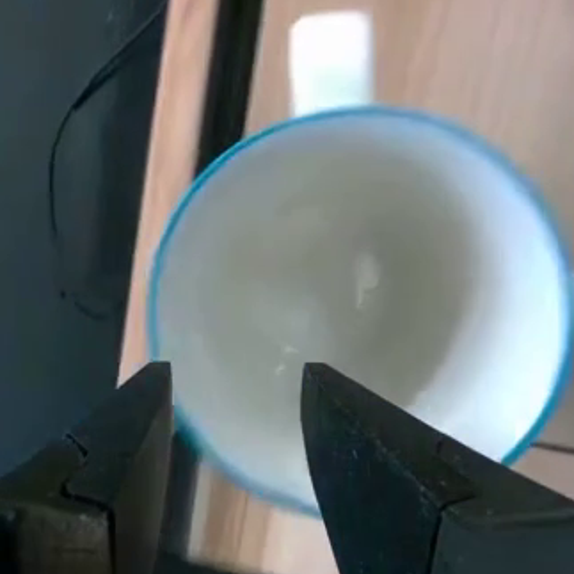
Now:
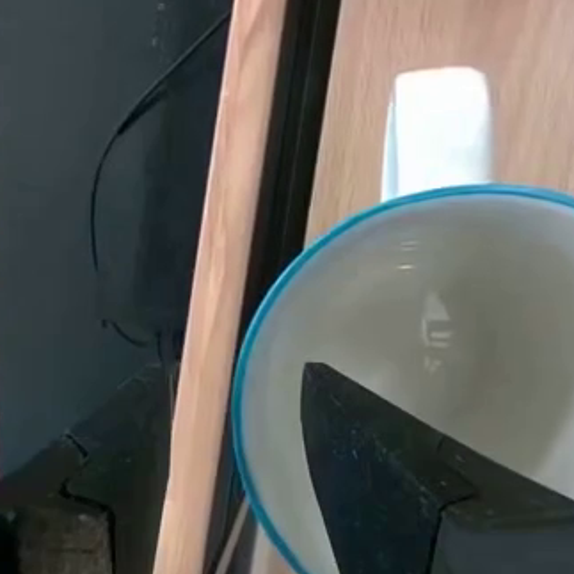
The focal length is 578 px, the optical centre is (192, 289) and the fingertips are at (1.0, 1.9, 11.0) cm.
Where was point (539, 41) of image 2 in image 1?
[448, 4]
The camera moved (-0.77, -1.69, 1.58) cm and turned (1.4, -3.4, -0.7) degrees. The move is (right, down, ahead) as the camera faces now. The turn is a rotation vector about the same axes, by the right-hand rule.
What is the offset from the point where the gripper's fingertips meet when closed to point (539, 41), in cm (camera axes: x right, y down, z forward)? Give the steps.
In image 1: (448, 4)
Lens distortion: small
With the camera's turn undone = (448, 4) rotated by (-1.4, 3.4, 0.7) degrees = (490, 17)
Disparity in x = 490 - 539 = -49 px
Pixels from centre = 490 - 192 = 298 px
Depth = (focal length * move right - pixels from centre * move ahead) / disparity = (578 * (-0.77) - 298 * 1.58) / (-49) = (-445.06 - 470.84) / (-49) = -915.9 / (-49) = 18.7 cm
Right of the camera ~ 11.4 cm
Down from the camera ~ -8.1 cm
From the fingertips = (right, down, depth) - fingertips = (11.4, -8.1, 18.7) - (1.0, 1.9, 11.0) = (10.4, -10.0, 7.7) cm
Between the fingers? no
